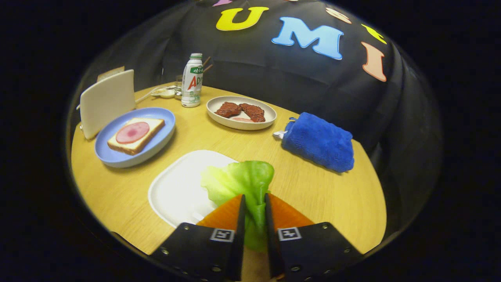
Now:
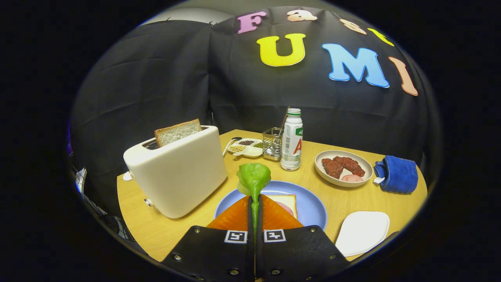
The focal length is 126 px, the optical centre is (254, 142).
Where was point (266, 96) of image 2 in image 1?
[206, 54]
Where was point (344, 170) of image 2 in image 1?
[242, 114]
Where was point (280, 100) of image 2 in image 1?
[216, 55]
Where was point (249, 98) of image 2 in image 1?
hidden
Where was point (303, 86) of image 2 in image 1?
[241, 46]
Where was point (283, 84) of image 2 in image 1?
[224, 44]
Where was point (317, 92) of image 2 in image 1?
[252, 51]
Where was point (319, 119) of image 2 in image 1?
[247, 75]
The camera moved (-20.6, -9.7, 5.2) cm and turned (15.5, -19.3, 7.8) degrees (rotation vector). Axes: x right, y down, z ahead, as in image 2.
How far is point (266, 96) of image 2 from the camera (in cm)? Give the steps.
In image 1: (206, 54)
Lens distortion: too large to triangulate
Depth by eye: about 66.3 cm
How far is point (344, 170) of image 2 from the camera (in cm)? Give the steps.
In image 1: (242, 114)
Lens distortion: too large to triangulate
Depth by eye: about 31.8 cm
